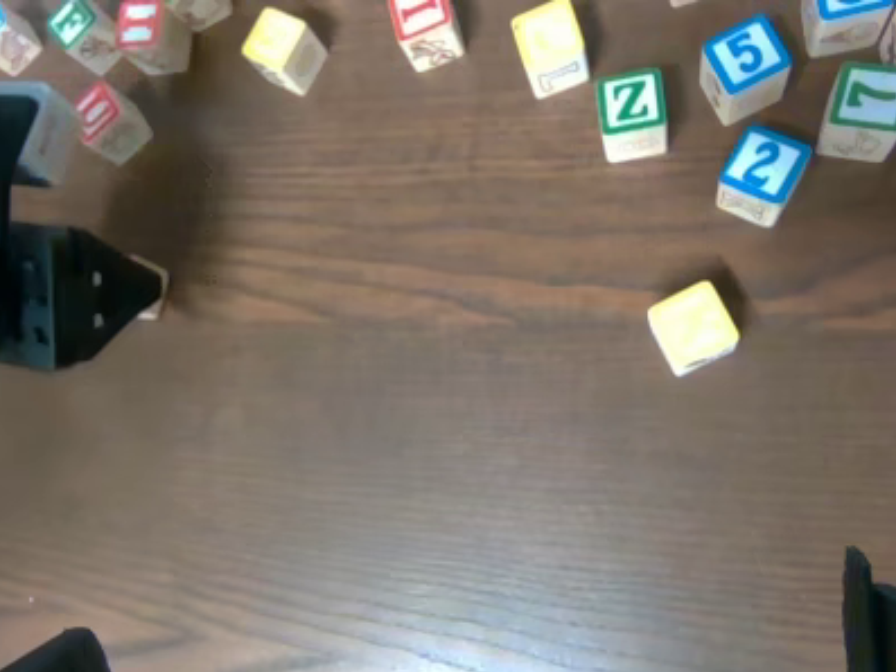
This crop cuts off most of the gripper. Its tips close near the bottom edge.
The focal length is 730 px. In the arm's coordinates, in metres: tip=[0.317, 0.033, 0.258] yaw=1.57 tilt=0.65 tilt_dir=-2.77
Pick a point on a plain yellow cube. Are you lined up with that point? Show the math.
Plain yellow cube: at (696, 330)
Spot straight below the gripper: (607, 565)
Offset right in the picture ≈ 0.044 m
Offset up in the picture ≈ 0.104 m
Picture right, in the arm's axes = (cos(yaw), sin(yaw)) = (cos(1.57), sin(1.57)) = (0.001, 1.000)
Picture up, in the arm's axes = (-sin(yaw), cos(yaw)) = (-1.000, 0.001)
Move = offset right * picture right + offset up * picture up = 0.044 * (0.001, 1.000) + 0.104 * (-1.000, 0.001) = (-0.104, 0.044) m
New position = tip + move = (0.317, 0.033) + (-0.104, 0.044) = (0.213, 0.077) m
Length of the move = sqrt((-0.104)^2 + 0.044^2) = 0.113 m
Lined up (within 0.02 m)? 0.113 >= 0.02, so no
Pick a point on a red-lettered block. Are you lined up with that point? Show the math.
Red-lettered block: at (113, 125)
Spot straight below the gripper: (607, 565)
Offset right in the picture ≈ -0.276 m
Offset up in the picture ≈ 0.249 m
Picture right, in the arm's axes = (cos(yaw), sin(yaw)) = (cos(1.57), sin(1.57)) = (0.001, 1.000)
Picture up, in the arm's axes = (-sin(yaw), cos(yaw)) = (-1.000, 0.001)
Move = offset right * picture right + offset up * picture up = -0.276 * (0.001, 1.000) + 0.249 * (-1.000, 0.001) = (-0.249, -0.276) m
New position = tip + move = (0.317, 0.033) + (-0.249, -0.276) = (0.068, -0.243) m
Length of the move = sqrt((-0.249)^2 + (-0.276)^2) = 0.372 m
Lined up (within 0.02 m)? 0.372 >= 0.02, so no
